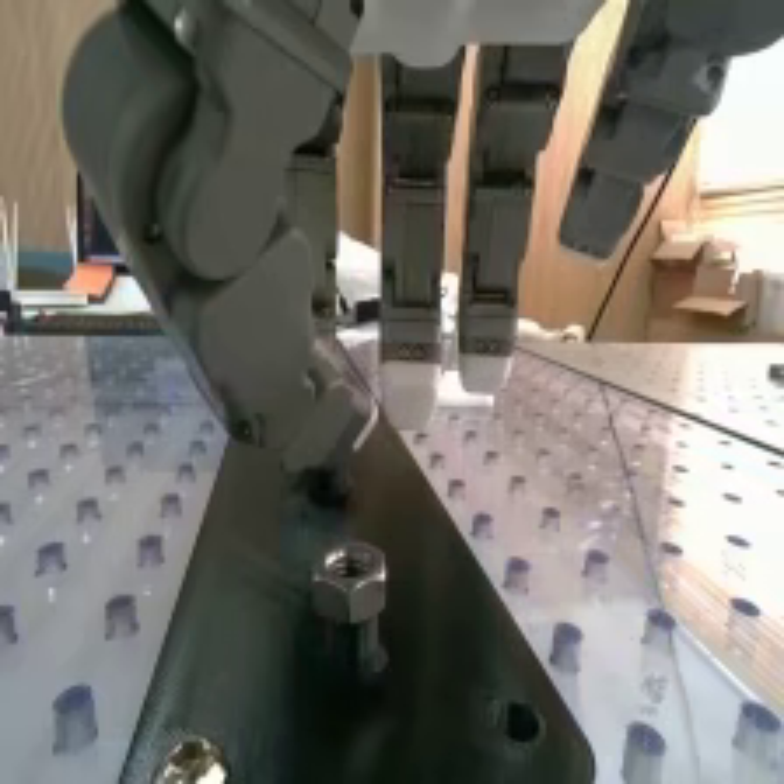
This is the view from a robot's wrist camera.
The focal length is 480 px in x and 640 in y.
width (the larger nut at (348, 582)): 1.2 centimeters
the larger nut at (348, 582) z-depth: 8.1 centimeters
